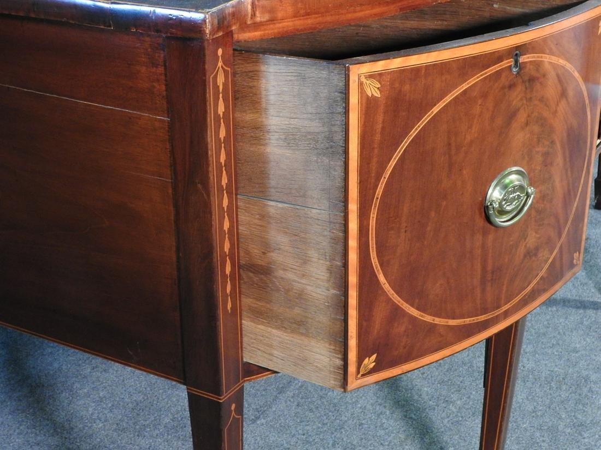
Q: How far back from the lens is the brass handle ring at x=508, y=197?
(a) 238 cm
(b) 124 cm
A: b
